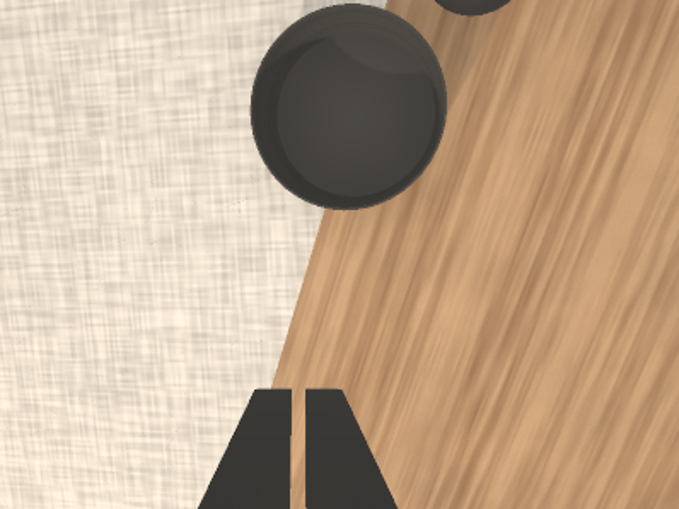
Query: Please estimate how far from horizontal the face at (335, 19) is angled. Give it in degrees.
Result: 82°
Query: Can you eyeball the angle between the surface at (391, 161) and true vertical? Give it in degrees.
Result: 90°
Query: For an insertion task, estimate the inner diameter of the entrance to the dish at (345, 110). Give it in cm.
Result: 10 cm
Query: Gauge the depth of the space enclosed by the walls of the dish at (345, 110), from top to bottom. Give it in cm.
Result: 4 cm
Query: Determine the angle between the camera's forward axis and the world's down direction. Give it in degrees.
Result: 11°
